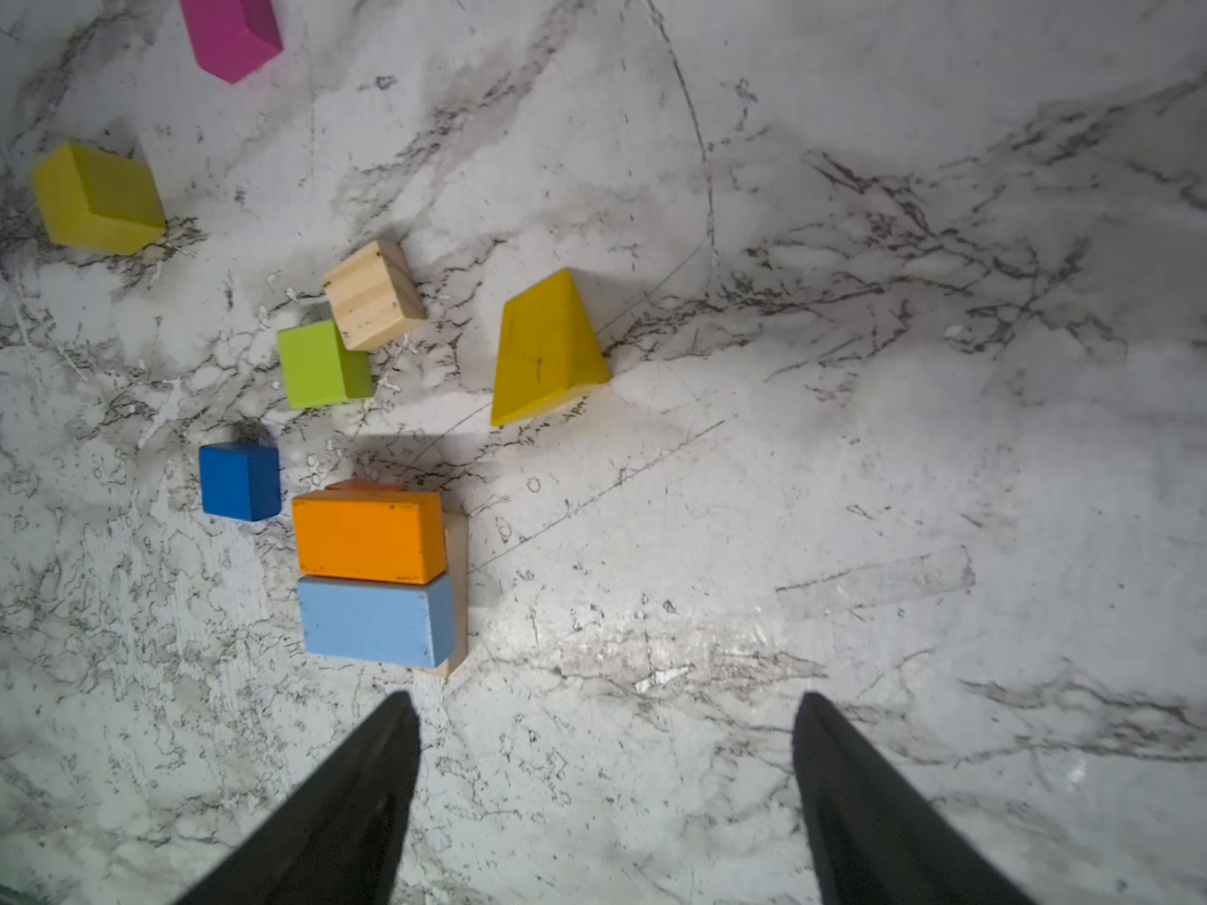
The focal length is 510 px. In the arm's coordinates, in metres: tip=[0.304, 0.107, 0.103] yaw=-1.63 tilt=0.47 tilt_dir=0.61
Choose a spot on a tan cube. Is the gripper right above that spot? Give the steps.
Tan cube: at (370, 287)
Where the gripper would land: (680, 560)
Error right in the picture ≈ -0.115 m
Error up in the picture ≈ 0.092 m
Picture right, in the arm's axes = (cos(yaw), sin(yaw)) = (cos(-1.63), sin(-1.63)) = (-0.059, -0.998)
Picture up, in the arm's axes = (-sin(yaw), cos(yaw)) = (0.998, -0.059)
Move = error right × picture right + error up × picture up = -0.115 × (-0.059, -0.998) + 0.092 × (0.998, -0.059) = (0.099, 0.109) m
New position = tip + move = (0.304, 0.107) + (0.099, 0.109) = (0.403, 0.216) m
Length of the move = √(0.099² + 0.109²) = 0.147 m
Lined up (within 0.02 m)? 0.147 ≥ 0.02, so no
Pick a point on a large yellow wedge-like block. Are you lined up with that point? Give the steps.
Large yellow wedge-like block: at (98, 199)
Where the gripper would land: (680, 560)
Error right in the picture ≈ -0.242 m
Error up in the picture ≈ 0.130 m
Picture right, in the arm's axes = (cos(yaw), sin(yaw)) = (cos(-1.63), sin(-1.63)) = (-0.059, -0.998)
Picture up, in the arm's axes = (-sin(yaw), cos(yaw)) = (0.998, -0.059)
Move = error right × picture right + error up × picture up = -0.242 × (-0.059, -0.998) + 0.130 × (0.998, -0.059) = (0.144, 0.234) m
New position = tip + move = (0.304, 0.107) + (0.144, 0.234) = (0.448, 0.341) m
Length of the move = √(0.144² + 0.234²) = 0.275 m
Lined up (within 0.02 m)? 0.275 ≥ 0.02, so no
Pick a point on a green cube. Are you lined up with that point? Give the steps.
Green cube: at (324, 372)
Where the gripper would land: (680, 560)
Error right in the picture ≈ -0.139 m
Error up in the picture ≈ 0.063 m
Picture right, in the arm's axes = (cos(yaw), sin(yaw)) = (cos(-1.63), sin(-1.63)) = (-0.059, -0.998)
Picture up, in the arm's axes = (-sin(yaw), cos(yaw)) = (0.998, -0.059)
Move = error right × picture right + error up × picture up = -0.139 × (-0.059, -0.998) + 0.063 × (0.998, -0.059) = (0.071, 0.135) m
New position = tip + move = (0.304, 0.107) + (0.071, 0.135) = (0.375, 0.242) m
Length of the move = √(0.071² + 0.135²) = 0.153 m
Lined up (within 0.02 m)? 0.153 ≥ 0.02, so no
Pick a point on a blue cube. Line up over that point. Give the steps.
Blue cube: at (239, 466)
Where the gripper would land: (680, 560)
Error right in the picture ≈ -0.190 m
Error up in the picture ≈ 0.025 m
Picture right, in the arm's axes = (cos(yaw), sin(yaw)) = (cos(-1.63), sin(-1.63)) = (-0.059, -0.998)
Picture up, in the arm's axes = (-sin(yaw), cos(yaw)) = (0.998, -0.059)
Move = error right × picture right + error up × picture up = -0.190 × (-0.059, -0.998) + 0.025 × (0.998, -0.059) = (0.036, 0.188) m
New position = tip + move = (0.304, 0.107) + (0.036, 0.188) = (0.340, 0.295) m
Length of the move = √(0.036² + 0.188²) = 0.191 m
Lined up before moving (within 0.02 m)? 0.191 ≥ 0.02, so no
